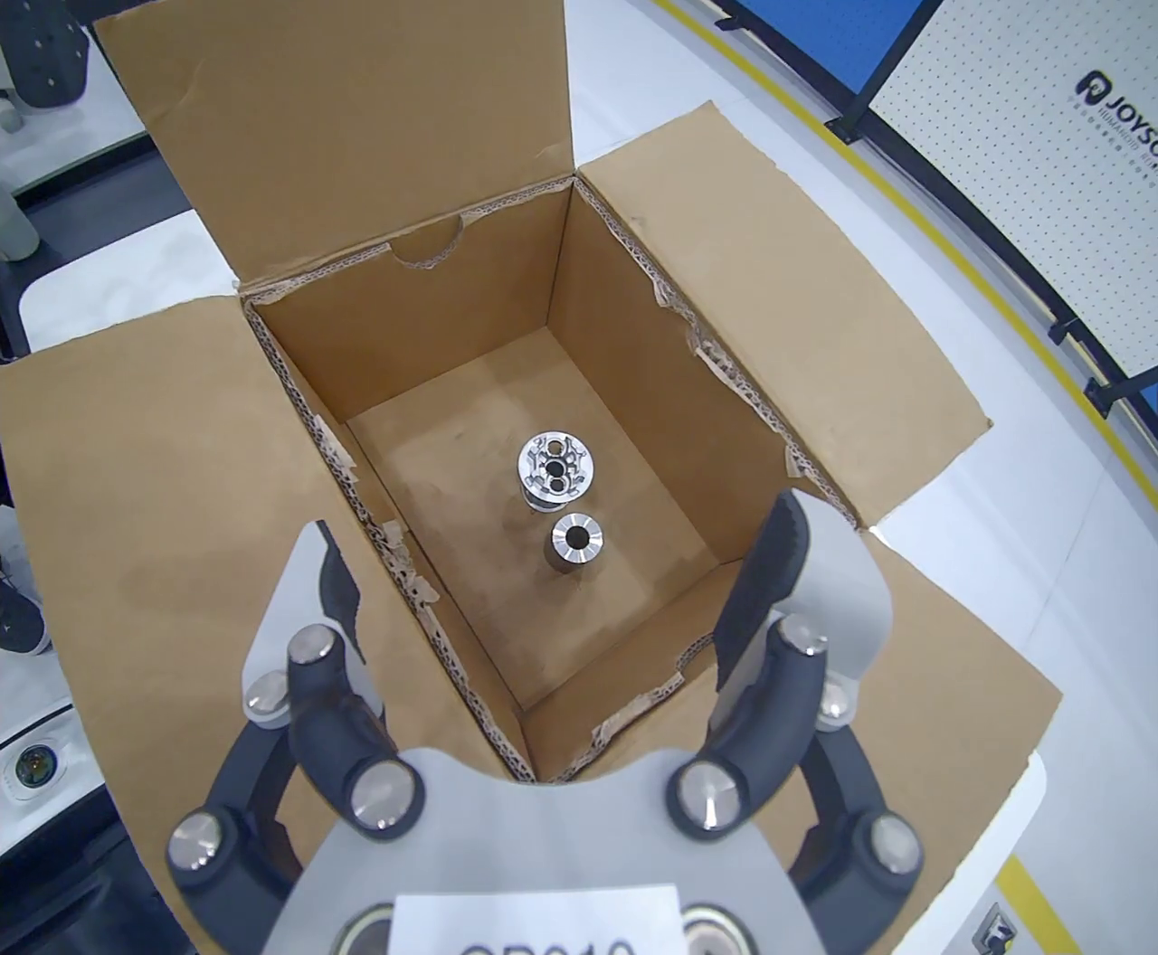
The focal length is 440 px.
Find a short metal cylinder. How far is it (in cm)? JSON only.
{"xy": [573, 545], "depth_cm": 33.3}
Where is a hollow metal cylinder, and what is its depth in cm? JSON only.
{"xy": [556, 468], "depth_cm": 33.3}
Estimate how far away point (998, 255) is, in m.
1.582
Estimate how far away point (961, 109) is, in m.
1.392
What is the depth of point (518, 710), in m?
0.324
